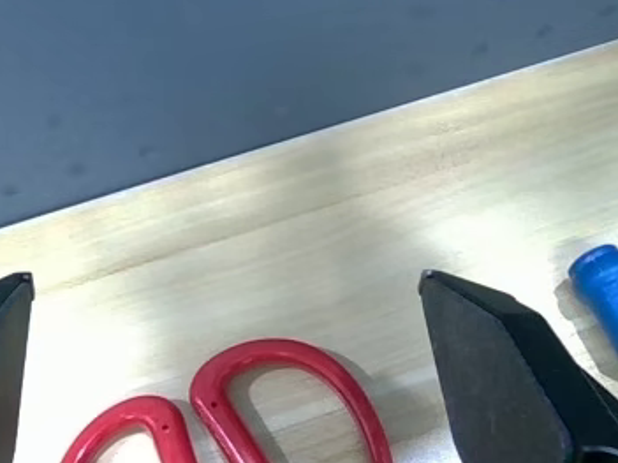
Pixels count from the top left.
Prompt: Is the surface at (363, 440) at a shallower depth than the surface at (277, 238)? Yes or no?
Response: yes

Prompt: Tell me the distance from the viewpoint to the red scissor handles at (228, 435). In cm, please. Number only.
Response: 18.6

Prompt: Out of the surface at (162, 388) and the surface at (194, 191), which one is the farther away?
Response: surface at (194, 191)

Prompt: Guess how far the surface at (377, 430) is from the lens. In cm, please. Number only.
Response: 18.8

